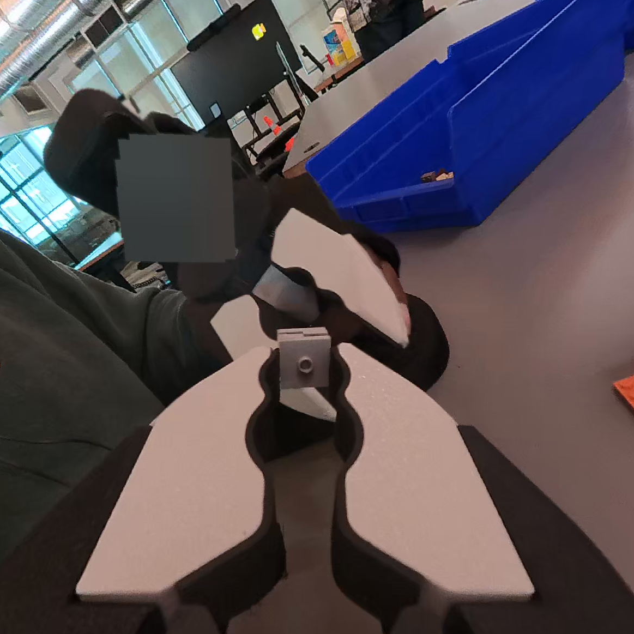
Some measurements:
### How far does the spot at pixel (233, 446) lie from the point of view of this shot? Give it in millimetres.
~85 millimetres

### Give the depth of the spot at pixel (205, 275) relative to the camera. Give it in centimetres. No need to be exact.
~24 centimetres

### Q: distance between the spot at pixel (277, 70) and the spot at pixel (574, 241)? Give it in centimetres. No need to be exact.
~533 centimetres

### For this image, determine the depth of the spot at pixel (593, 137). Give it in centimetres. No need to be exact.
~44 centimetres

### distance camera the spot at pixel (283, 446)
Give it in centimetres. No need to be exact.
~29 centimetres

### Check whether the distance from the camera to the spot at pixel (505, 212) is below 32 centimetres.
nope

